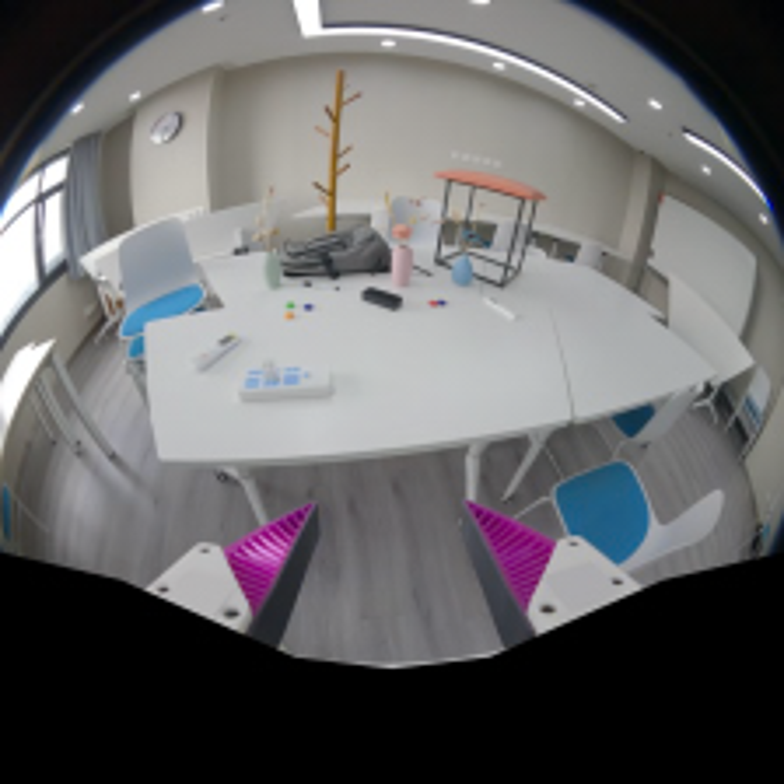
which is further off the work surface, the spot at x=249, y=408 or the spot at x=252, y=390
The spot at x=252, y=390
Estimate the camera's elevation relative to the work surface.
18.8in
